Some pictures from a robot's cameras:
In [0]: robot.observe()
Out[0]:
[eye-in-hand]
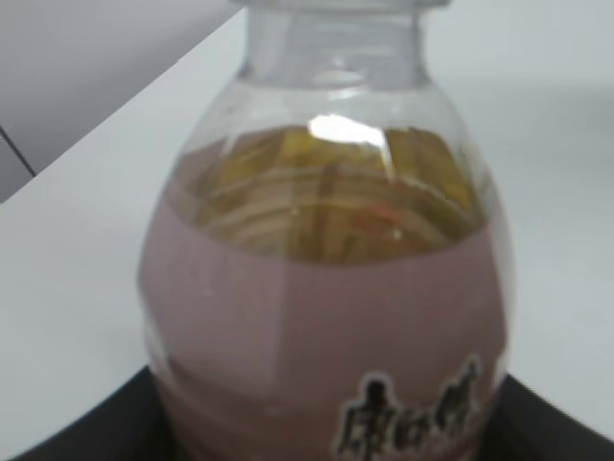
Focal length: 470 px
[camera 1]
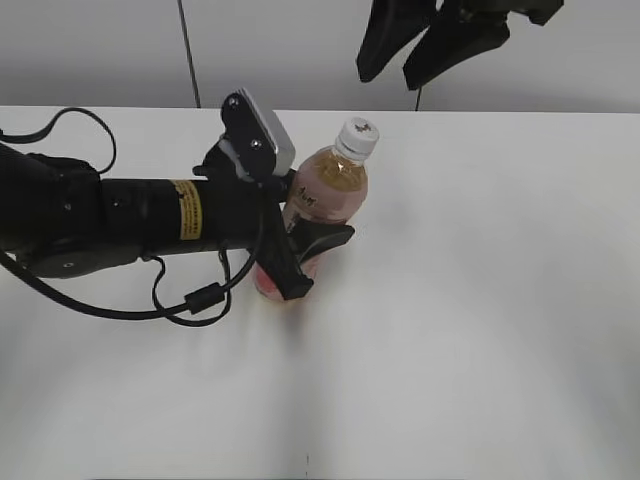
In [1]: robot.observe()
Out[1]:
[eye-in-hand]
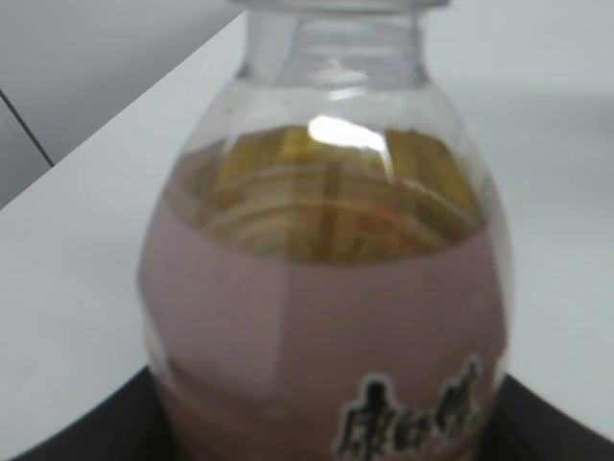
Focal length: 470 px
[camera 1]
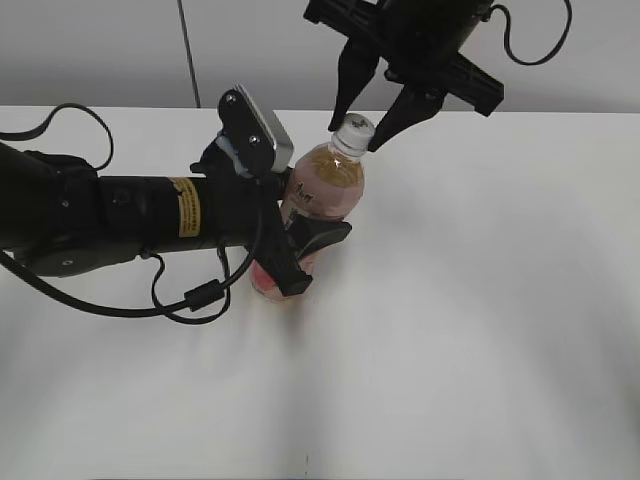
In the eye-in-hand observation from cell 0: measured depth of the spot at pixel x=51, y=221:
37.6cm
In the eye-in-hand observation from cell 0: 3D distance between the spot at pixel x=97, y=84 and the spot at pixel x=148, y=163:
21.6cm
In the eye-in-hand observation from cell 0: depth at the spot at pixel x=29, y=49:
49.0cm
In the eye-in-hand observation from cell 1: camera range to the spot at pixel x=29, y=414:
24.6cm
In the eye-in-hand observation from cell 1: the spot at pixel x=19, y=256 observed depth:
34.8cm
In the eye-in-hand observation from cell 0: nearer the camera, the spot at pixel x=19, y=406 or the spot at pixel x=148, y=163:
the spot at pixel x=19, y=406
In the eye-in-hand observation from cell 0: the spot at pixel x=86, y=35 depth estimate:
54.1cm
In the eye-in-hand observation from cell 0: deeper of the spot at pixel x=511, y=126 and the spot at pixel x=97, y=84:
the spot at pixel x=97, y=84
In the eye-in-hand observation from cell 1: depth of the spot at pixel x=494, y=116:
38.3cm
